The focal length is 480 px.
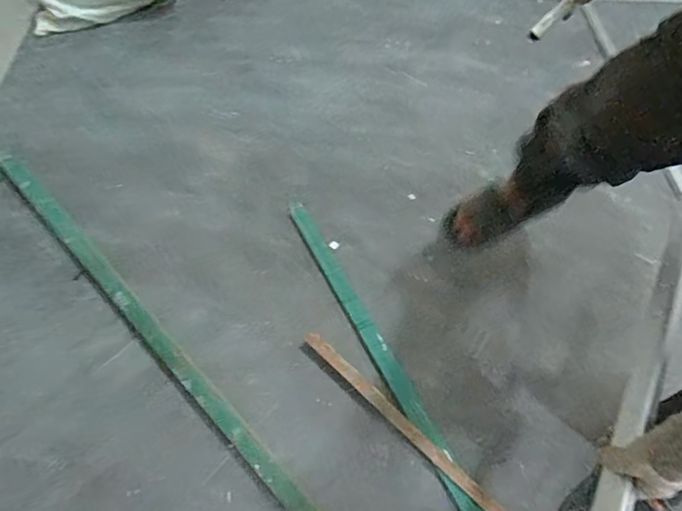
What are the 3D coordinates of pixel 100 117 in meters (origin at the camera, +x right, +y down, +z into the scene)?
(-0.665, -0.384, 1.363)

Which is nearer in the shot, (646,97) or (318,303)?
(646,97)

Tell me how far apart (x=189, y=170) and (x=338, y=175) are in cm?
38.2

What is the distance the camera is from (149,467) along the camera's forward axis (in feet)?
2.87

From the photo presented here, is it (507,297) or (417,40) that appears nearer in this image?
(507,297)

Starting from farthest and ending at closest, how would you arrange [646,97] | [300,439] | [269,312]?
1. [269,312]
2. [300,439]
3. [646,97]

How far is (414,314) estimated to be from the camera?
1050mm

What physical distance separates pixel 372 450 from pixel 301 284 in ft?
1.23

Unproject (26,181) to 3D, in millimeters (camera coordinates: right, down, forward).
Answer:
(-744, -176, 1179)

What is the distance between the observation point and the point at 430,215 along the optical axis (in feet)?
3.96

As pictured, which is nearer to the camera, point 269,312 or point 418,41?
point 269,312

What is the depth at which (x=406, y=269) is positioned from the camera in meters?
1.11

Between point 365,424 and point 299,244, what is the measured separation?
0.43m

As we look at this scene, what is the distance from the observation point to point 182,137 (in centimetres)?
133.3

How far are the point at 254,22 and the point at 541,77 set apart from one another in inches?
38.41

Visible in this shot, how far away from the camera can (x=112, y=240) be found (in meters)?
1.12

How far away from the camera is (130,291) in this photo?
1058mm

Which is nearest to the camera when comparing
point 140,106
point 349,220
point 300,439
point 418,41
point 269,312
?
point 300,439

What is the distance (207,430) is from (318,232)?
19.16 inches

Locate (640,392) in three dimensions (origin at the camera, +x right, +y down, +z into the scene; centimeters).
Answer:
(40.3, 18.4, 62.9)

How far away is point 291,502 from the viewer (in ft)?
2.68

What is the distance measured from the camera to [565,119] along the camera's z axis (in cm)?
57.0

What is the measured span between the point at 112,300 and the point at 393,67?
1.09m
